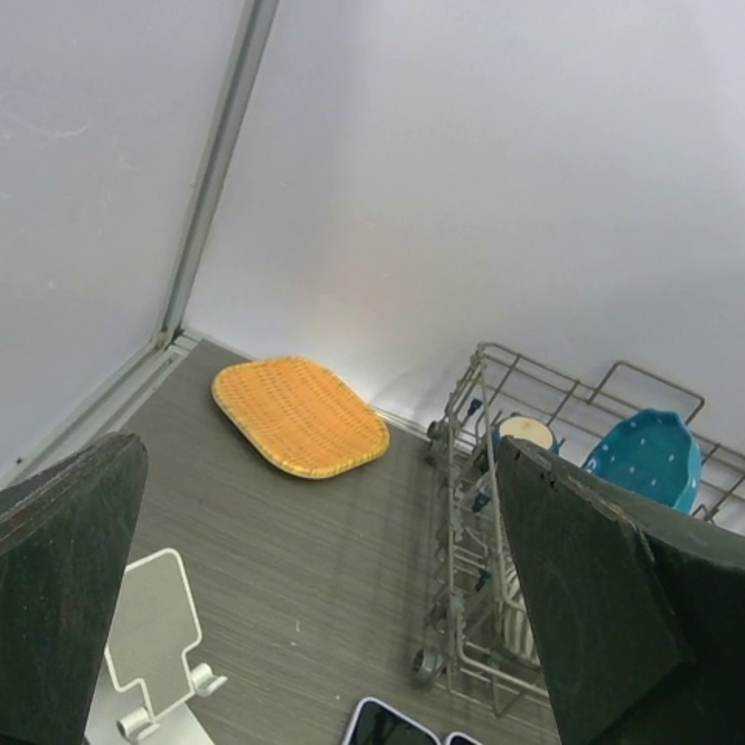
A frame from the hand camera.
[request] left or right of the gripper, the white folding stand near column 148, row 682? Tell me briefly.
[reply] It's left for the white folding stand.
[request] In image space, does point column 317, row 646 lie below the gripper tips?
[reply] Yes.
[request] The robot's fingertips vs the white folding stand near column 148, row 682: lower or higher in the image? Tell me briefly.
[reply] The robot's fingertips are higher in the image.
